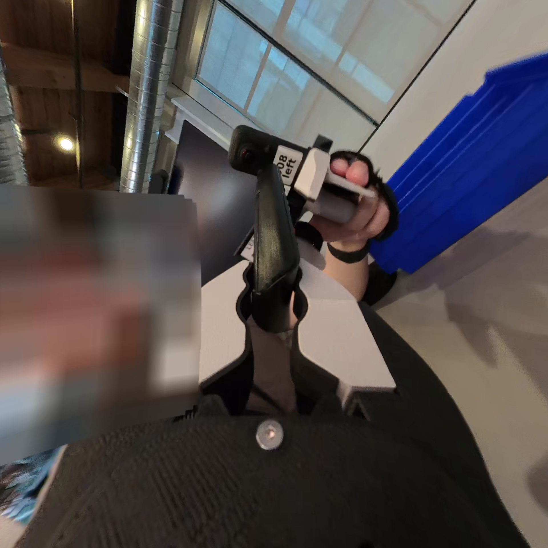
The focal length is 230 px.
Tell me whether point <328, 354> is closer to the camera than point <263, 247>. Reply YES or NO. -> YES
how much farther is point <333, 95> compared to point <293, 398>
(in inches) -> 77.1
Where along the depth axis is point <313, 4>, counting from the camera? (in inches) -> 82.0
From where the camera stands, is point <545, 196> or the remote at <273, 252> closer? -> remote at <273, 252>
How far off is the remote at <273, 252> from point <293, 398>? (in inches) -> 15.9
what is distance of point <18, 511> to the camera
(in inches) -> 96.5
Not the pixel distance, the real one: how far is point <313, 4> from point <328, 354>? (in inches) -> 126.0
